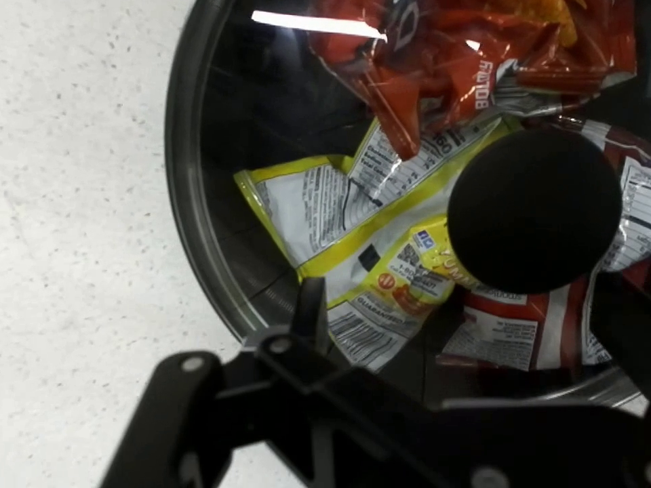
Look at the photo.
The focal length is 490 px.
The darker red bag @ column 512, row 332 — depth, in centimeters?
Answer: 25.2 cm
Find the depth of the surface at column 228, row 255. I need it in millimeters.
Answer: 244 mm
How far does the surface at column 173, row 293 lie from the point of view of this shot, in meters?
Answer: 0.308 m
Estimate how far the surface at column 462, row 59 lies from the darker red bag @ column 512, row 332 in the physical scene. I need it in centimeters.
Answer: 14.1 cm
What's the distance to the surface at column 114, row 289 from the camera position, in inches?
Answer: 12.1 in
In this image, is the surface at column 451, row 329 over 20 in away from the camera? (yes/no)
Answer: no
